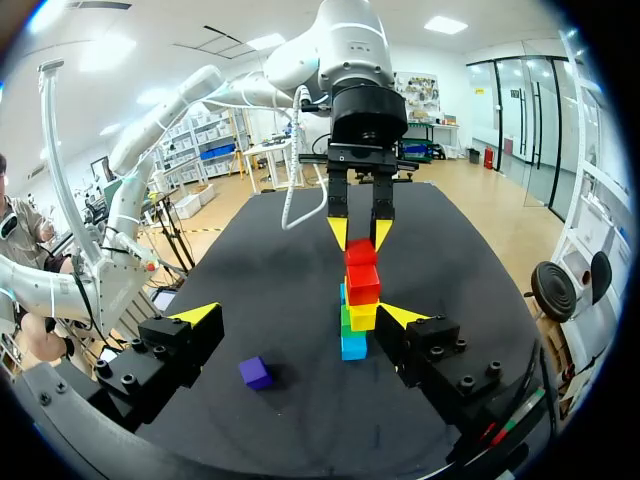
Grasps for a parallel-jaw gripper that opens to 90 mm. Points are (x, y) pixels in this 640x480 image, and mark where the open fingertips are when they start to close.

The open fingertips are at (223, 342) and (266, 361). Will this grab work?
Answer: No

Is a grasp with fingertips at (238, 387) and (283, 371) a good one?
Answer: Yes

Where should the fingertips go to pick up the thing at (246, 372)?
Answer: [[241, 383], [277, 368]]

